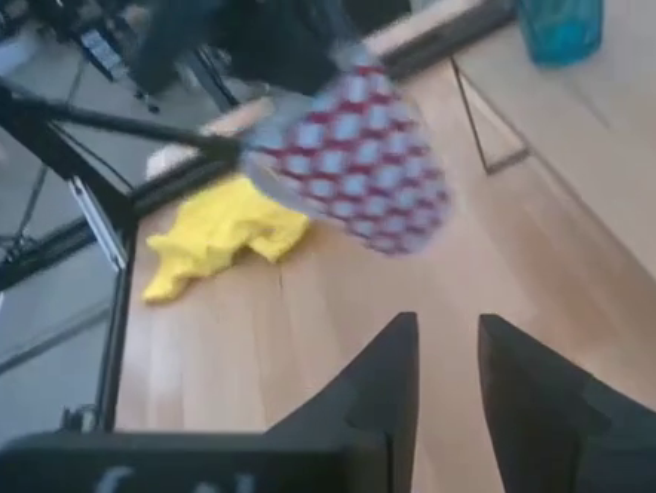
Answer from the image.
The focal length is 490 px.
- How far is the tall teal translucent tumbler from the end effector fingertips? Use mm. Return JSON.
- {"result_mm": 371}
